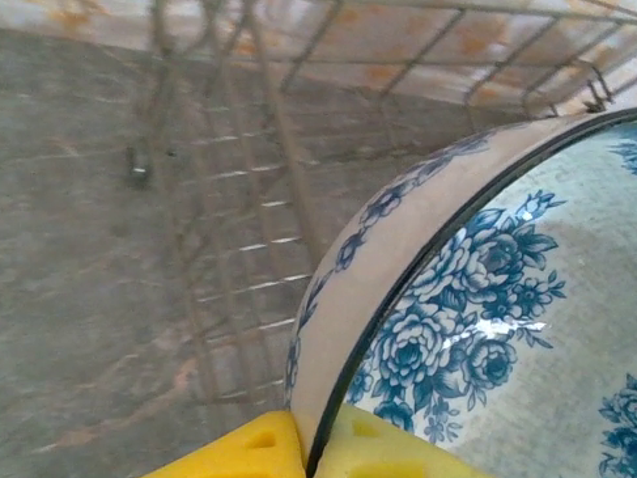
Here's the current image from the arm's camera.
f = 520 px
Which has the lower depth value, pixel [183, 444] or pixel [259, 26]?
pixel [183, 444]
Which has the lower depth value, pixel [406, 138] or pixel [213, 383]?
pixel [213, 383]
Which has the lower depth value, pixel [589, 210] or pixel [262, 147]?
pixel [589, 210]
Quick one: depth of pixel [106, 75]? In cm, please.
42.3 centimetres
